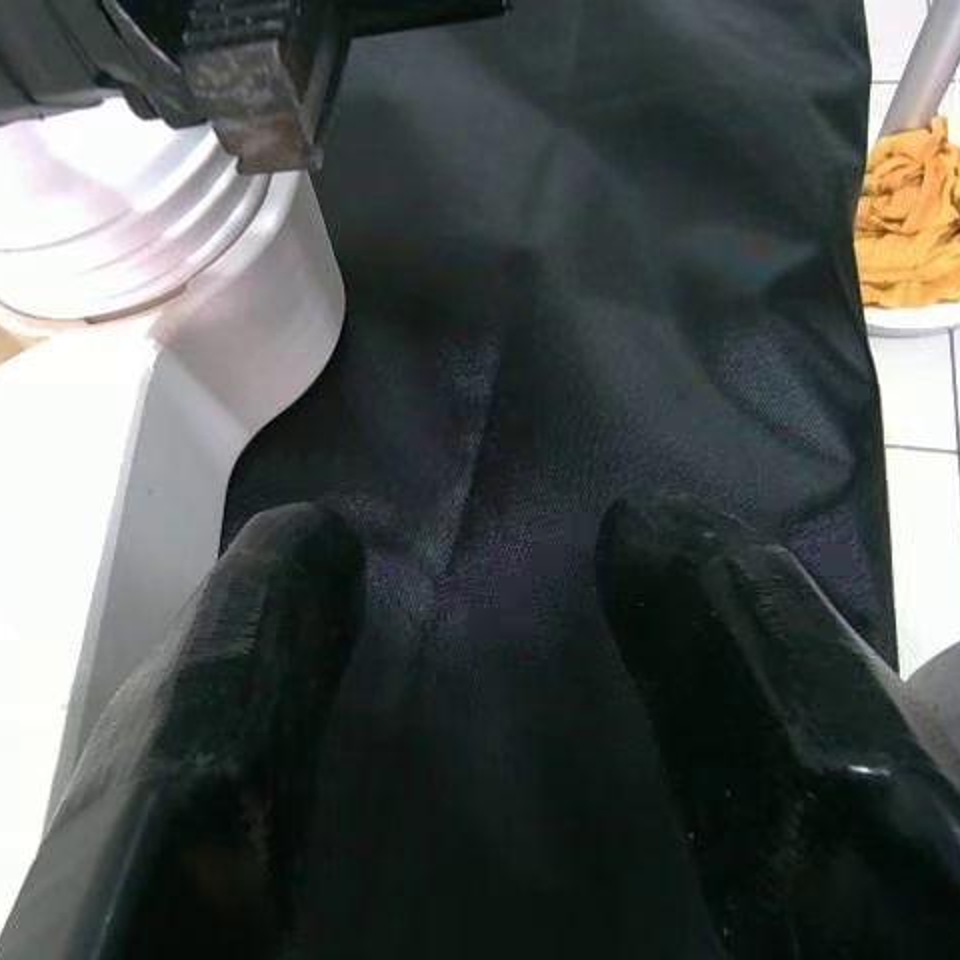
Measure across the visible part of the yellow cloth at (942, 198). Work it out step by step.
Actual span: about 18.9 cm
Edge pixels: (931, 128), (959, 299)
Span in the image = sqrt((959 - 931)^2 + (299 - 128)^2) = 173 px
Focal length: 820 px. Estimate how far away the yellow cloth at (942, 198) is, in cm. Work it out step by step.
Distance from the camera = focal length * actual span / span in the image = 820 * 18.9 / 173 = 89.6 cm
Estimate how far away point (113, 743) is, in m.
0.061
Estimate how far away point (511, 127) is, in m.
0.181
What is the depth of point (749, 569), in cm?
7.2
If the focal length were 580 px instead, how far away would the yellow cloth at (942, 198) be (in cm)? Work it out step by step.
Distance from the camera = focal length * actual span / span in the image = 580 * 18.9 / 173 = 63.4 cm
